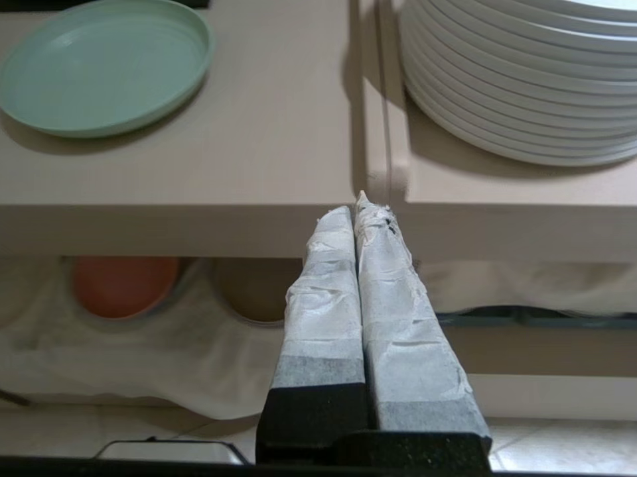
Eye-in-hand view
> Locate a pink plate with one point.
(123,284)
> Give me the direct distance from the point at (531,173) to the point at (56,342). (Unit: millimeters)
approx. 780 mm
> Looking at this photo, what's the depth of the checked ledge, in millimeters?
can't see any checked ledge
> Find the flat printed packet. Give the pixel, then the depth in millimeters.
not in frame
